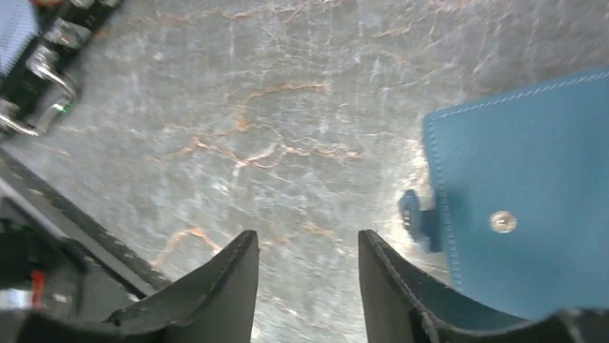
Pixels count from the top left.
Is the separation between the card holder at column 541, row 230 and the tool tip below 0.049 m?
no
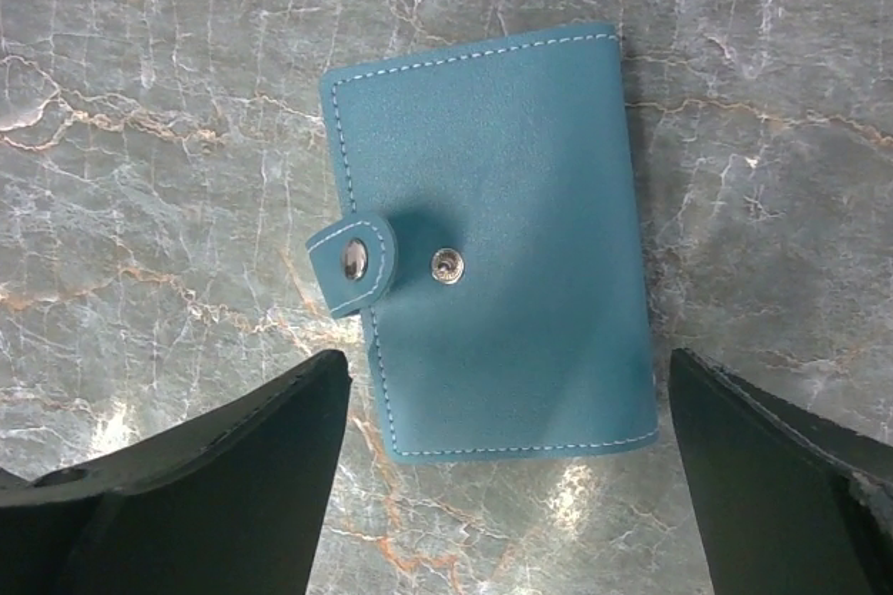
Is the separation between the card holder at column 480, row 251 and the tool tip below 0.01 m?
no
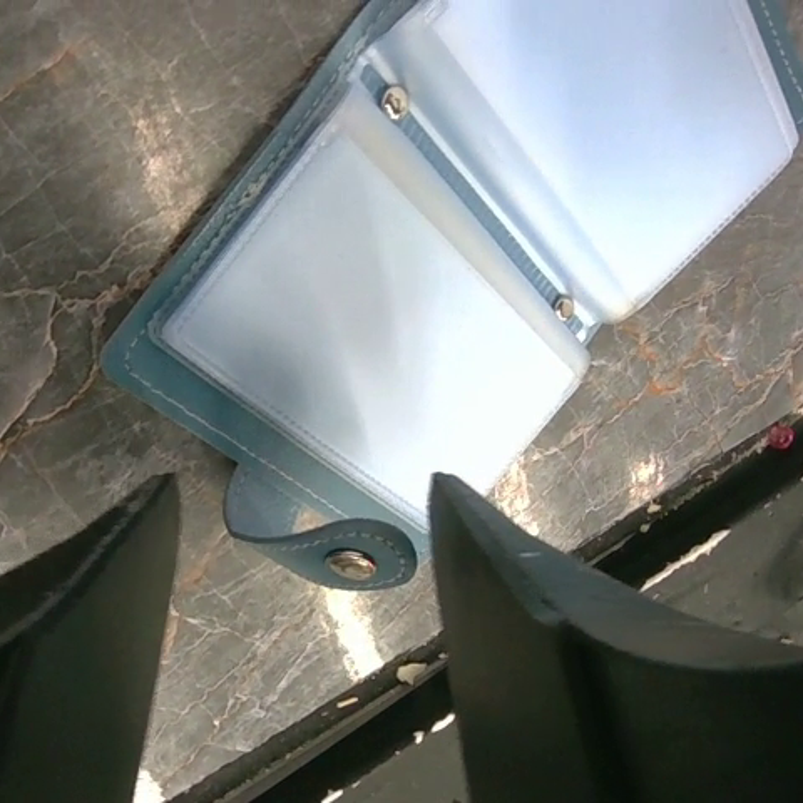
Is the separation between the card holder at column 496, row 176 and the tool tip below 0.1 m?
yes
